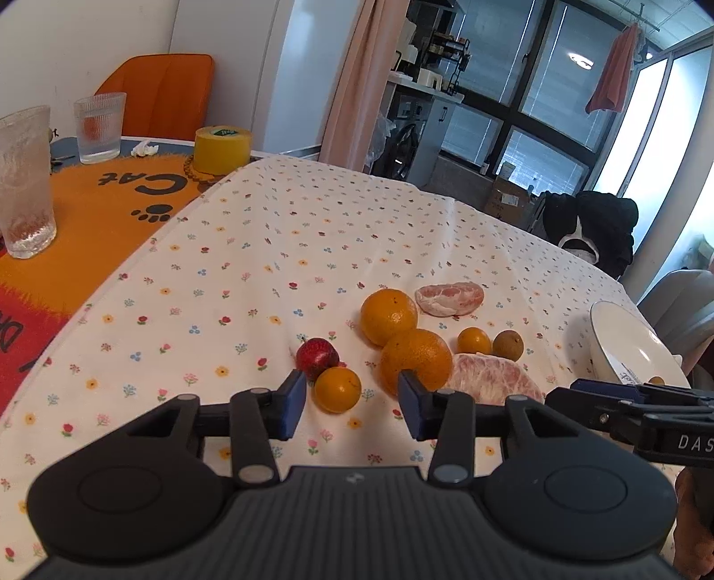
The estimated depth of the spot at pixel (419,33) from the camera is 205.0 centimeters.
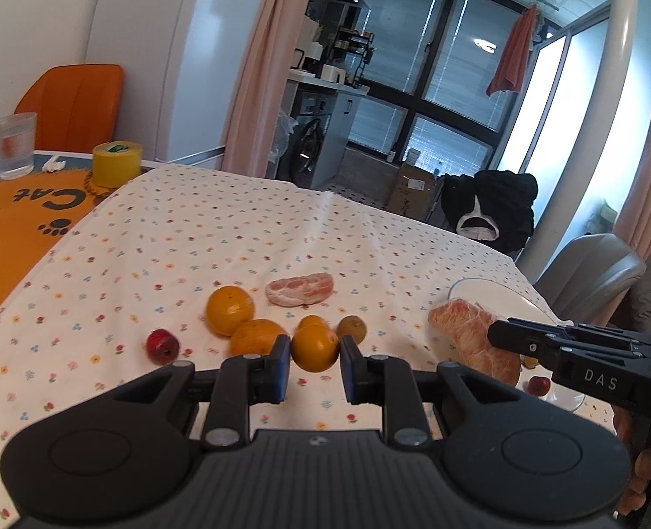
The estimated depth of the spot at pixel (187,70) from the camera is 74.4 centimeters.
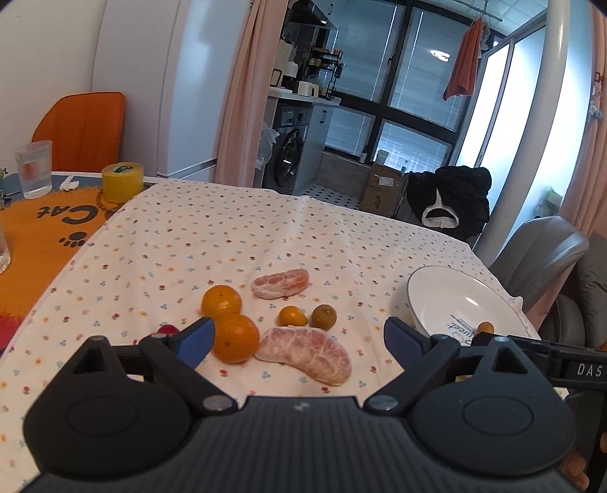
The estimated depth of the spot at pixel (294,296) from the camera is 32.3 centimeters.
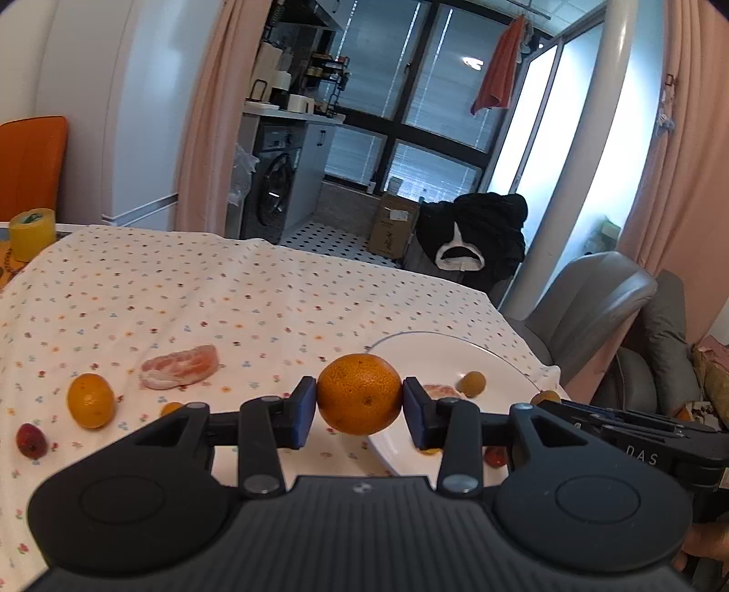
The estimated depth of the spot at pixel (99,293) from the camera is 29.3 centimeters.
